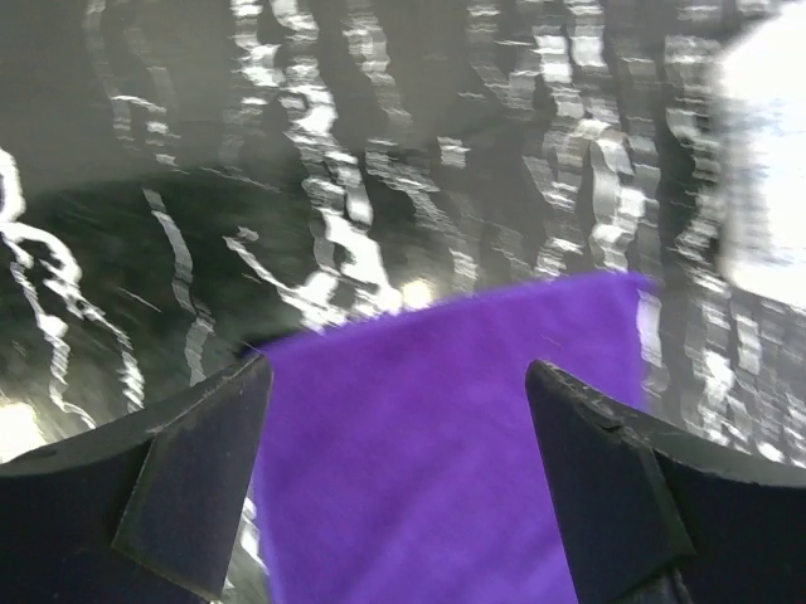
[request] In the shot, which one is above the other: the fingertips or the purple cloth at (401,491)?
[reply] The fingertips appear above the purple cloth at (401,491) in the shot.
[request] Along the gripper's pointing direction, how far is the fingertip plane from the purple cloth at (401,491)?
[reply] That'd be 2.0 cm.
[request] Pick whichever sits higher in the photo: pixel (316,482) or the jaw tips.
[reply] In the photo, the jaw tips appear higher than pixel (316,482).
